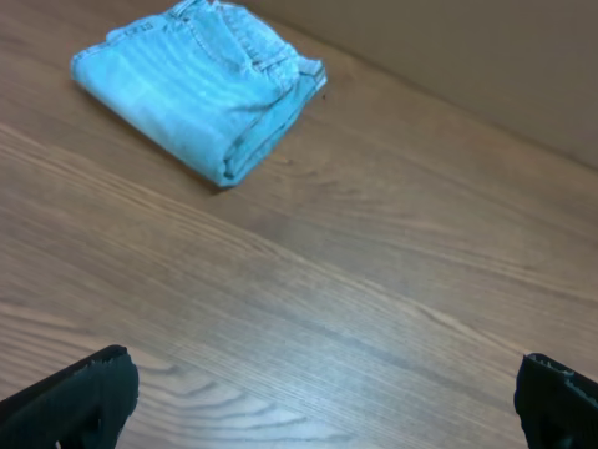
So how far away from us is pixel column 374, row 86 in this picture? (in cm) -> The distance from the camera to pixel column 374, row 86 is 64.5 centimeters.
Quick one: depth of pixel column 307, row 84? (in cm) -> Pixel column 307, row 84 lies at roughly 57.9 centimeters from the camera.
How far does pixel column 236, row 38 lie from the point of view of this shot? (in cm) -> In this image, the depth of pixel column 236, row 38 is roughly 55.8 centimeters.
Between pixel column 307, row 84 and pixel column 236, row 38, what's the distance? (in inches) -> Straight-line distance, pixel column 307, row 84 to pixel column 236, row 38: 4.5 inches.
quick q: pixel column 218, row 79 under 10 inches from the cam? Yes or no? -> No.
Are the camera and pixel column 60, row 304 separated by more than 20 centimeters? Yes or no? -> Yes.
